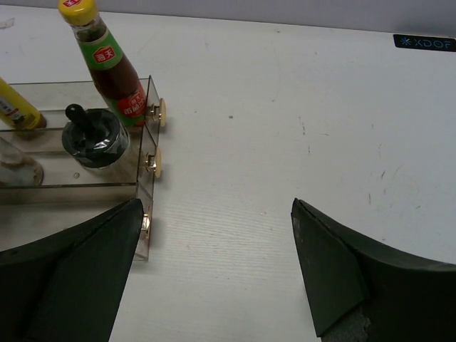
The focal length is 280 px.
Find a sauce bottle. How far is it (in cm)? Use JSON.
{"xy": [116, 80], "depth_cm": 31.7}
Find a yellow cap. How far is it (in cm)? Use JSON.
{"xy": [78, 12], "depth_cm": 25.0}
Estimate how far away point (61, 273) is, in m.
0.08
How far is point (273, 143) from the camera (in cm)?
40.9
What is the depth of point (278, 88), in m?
0.45
